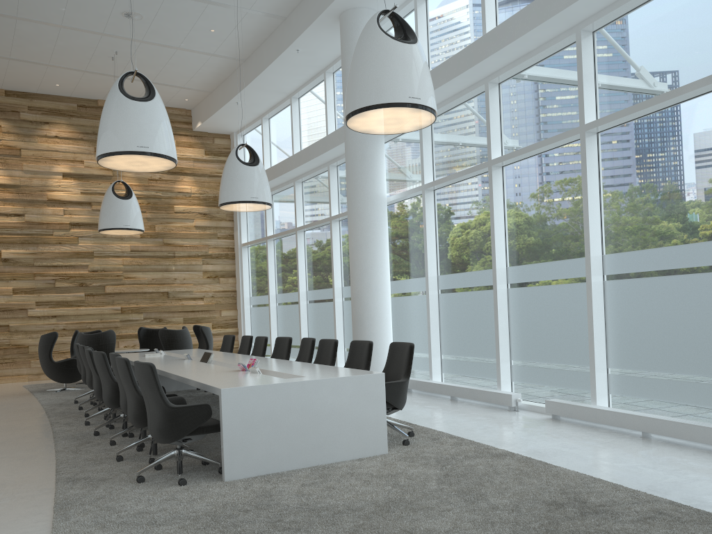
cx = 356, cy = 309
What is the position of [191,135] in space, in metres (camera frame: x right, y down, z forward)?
(-4.26, -4.52, 15.98)

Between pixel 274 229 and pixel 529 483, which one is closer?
pixel 529 483

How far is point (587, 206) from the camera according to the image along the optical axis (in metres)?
6.60

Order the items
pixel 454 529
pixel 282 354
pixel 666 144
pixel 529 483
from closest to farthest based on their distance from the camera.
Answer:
pixel 454 529
pixel 529 483
pixel 666 144
pixel 282 354

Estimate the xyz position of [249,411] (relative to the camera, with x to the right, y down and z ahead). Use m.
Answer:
(-0.85, 0.82, 4.93)

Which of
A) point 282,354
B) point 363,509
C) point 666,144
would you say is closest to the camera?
point 363,509

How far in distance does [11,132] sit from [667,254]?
14.1 m

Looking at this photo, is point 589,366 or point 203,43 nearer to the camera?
point 589,366

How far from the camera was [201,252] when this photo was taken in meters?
16.0

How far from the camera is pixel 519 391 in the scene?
7949 millimetres

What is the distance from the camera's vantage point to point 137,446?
605cm

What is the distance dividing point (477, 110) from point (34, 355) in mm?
11420

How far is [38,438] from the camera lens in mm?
7048

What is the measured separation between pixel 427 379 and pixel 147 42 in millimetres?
8451

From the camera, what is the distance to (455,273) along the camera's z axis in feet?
29.8

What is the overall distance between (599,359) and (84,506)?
513 centimetres

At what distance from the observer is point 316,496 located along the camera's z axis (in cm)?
433

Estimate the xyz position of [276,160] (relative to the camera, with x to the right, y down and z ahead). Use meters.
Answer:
(-1.90, -3.55, 14.72)

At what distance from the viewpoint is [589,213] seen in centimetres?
659

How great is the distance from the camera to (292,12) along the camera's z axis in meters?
11.0

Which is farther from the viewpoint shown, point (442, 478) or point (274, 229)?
point (274, 229)

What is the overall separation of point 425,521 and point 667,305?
364 cm

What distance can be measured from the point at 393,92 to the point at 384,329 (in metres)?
4.98
